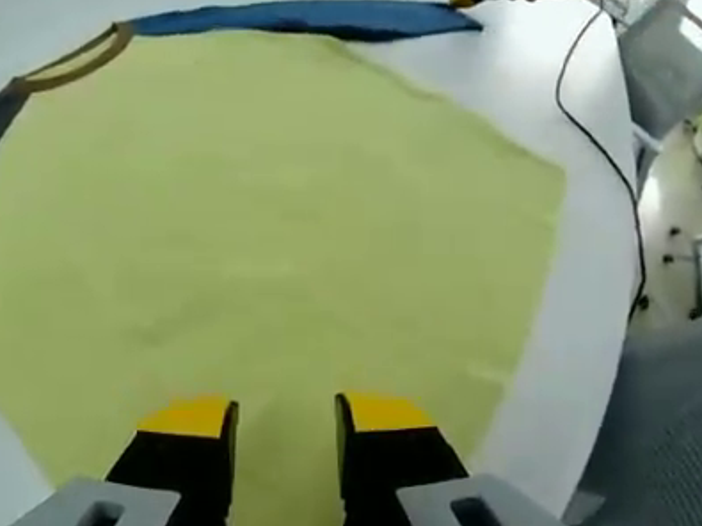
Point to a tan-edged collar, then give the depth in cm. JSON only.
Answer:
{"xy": [77, 63], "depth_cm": 23.5}

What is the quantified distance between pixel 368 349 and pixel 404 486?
0.339 ft

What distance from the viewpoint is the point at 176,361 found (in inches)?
5.87

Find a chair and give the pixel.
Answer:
(679, 57)

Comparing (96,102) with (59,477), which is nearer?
(59,477)

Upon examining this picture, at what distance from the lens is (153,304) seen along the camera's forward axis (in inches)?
6.26

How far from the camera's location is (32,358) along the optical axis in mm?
128

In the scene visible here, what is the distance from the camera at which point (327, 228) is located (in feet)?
0.666

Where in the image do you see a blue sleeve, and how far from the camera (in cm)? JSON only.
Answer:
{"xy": [297, 20], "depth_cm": 32.2}

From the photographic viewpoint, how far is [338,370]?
16.5 centimetres

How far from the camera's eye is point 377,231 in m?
0.209

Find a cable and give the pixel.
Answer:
(587,132)

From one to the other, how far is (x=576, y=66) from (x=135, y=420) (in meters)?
0.672

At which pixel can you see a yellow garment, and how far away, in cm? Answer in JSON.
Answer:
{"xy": [244, 226], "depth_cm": 19.2}

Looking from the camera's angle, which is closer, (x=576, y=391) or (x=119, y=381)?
(x=119, y=381)

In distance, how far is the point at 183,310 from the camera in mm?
162

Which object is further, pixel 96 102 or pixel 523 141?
pixel 523 141

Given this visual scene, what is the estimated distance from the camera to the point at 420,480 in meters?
0.072

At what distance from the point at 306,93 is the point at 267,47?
7.8 centimetres

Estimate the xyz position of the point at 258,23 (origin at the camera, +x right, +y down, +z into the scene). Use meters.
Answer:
(-0.082, -0.231, 0.304)

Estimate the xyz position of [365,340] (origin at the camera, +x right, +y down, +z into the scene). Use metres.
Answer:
(0.007, 0.036, 0.175)

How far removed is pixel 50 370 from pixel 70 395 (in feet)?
0.054
